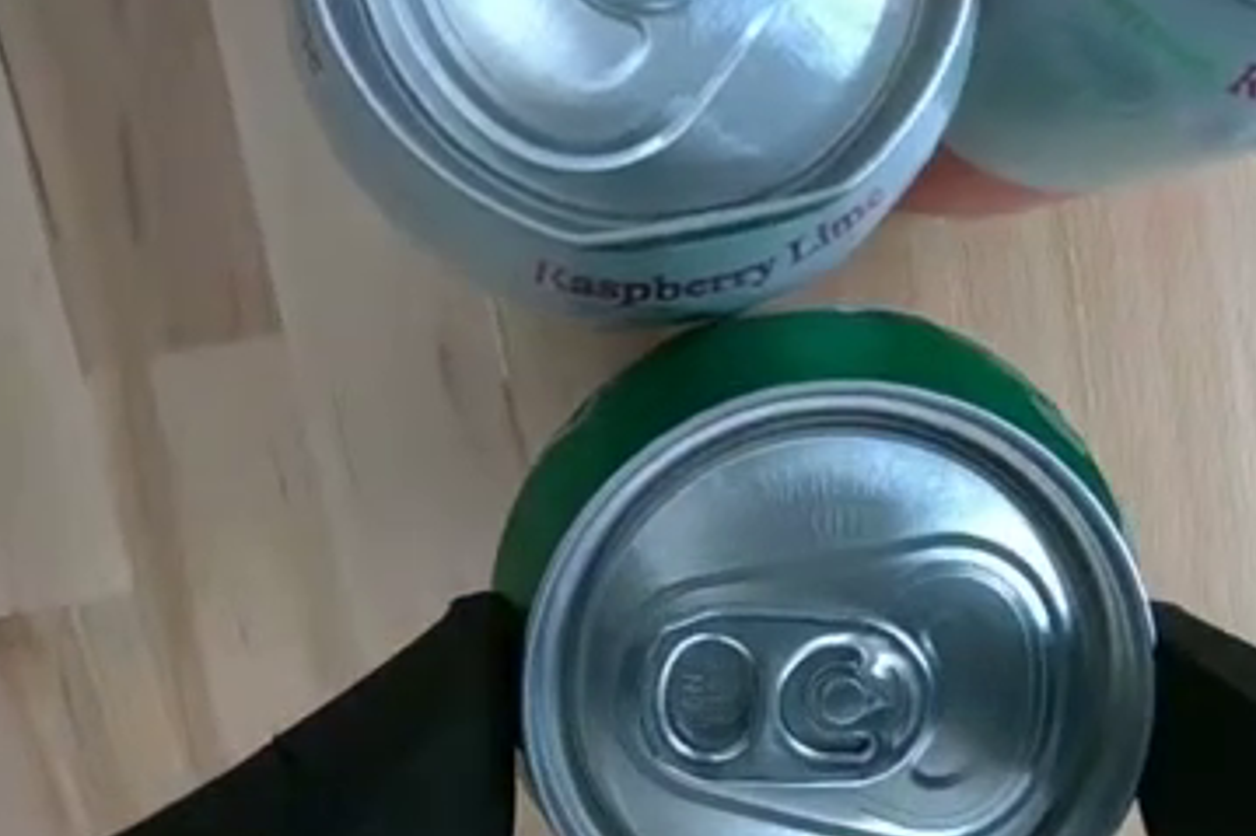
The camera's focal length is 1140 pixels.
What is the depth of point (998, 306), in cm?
22.7
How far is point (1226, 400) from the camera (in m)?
0.24
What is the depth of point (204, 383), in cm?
24.8
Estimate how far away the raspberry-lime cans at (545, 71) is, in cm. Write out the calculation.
Physical size ≈ 5.5 cm
Edge pixels: (306, 71), (967, 71)
Size in pixels = 967 - 306 = 661 px
Distance = focal length * physical size / size in pixels = 1140 * 5.5 / 661 = 9.5 cm
